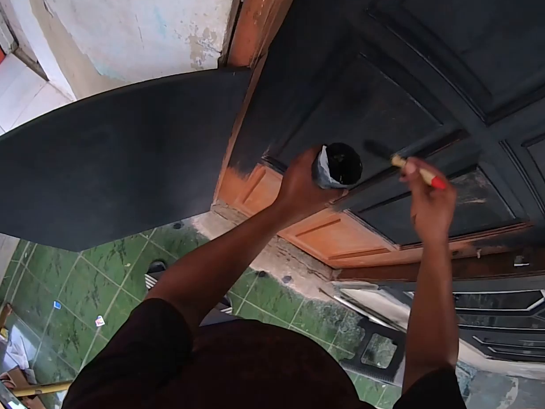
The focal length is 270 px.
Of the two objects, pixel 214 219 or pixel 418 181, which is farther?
pixel 214 219

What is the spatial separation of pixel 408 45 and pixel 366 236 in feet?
2.532

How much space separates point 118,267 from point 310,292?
1.083 meters

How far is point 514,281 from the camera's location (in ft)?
2.034

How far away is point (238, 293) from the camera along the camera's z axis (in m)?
1.380

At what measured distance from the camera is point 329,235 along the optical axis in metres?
1.181

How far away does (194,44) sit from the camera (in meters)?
0.418

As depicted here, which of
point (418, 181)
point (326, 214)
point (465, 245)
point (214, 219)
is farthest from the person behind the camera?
point (214, 219)

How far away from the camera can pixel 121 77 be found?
24.81 inches

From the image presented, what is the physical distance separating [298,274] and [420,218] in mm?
1188

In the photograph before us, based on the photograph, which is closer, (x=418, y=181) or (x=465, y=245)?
(x=418, y=181)

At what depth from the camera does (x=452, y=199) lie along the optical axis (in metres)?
0.351

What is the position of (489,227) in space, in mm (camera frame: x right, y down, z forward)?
(579, 50, 559)

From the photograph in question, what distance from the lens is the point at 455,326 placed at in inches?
13.89

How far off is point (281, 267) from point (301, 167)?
1.066 metres

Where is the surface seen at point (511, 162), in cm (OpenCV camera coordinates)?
(45.4, -9.2, 36.9)

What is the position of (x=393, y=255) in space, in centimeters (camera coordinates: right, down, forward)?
(47.2, 19.3, 98.2)

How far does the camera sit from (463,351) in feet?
5.610

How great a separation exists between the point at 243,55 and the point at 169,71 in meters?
0.202

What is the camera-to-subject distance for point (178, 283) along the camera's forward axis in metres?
0.361

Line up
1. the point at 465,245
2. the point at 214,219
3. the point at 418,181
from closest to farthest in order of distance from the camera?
the point at 418,181
the point at 465,245
the point at 214,219

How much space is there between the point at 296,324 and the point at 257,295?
0.940ft

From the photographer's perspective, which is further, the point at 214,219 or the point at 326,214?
the point at 214,219
